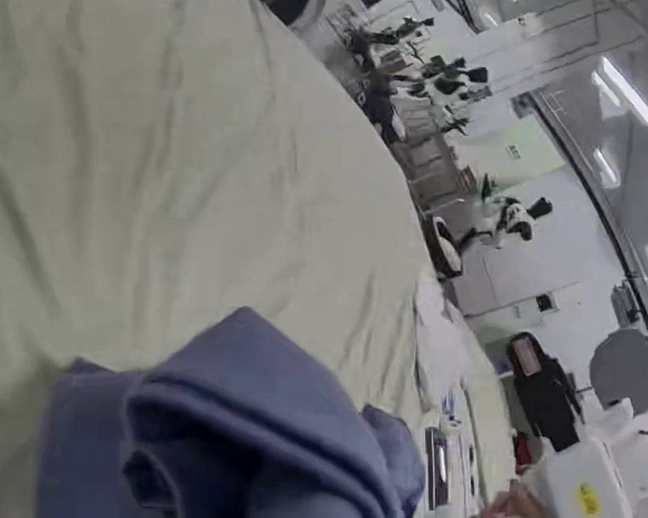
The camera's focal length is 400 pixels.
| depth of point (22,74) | 0.21 meters. |
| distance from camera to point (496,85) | 6.29 meters. |
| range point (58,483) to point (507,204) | 4.55 meters. |
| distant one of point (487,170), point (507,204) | Point (487,170). |
